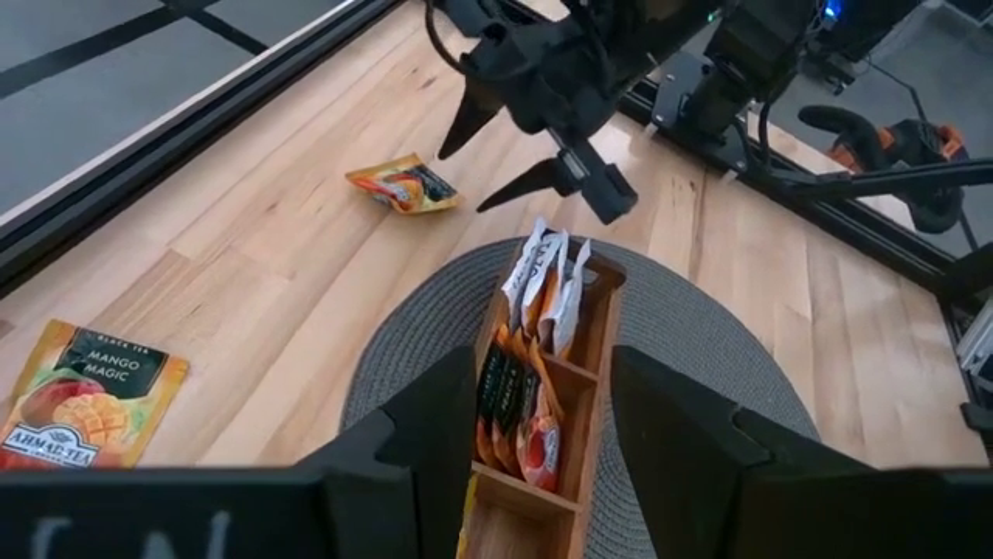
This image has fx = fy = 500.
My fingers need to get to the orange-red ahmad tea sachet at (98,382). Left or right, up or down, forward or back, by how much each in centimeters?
Left 21.1 cm, down 7.5 cm, forward 11.9 cm

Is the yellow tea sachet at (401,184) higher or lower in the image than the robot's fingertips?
Higher

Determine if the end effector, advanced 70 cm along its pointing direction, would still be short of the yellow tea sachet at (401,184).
No

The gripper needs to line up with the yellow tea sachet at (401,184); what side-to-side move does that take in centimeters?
Left 8.7 cm

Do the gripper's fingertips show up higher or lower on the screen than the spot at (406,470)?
Higher

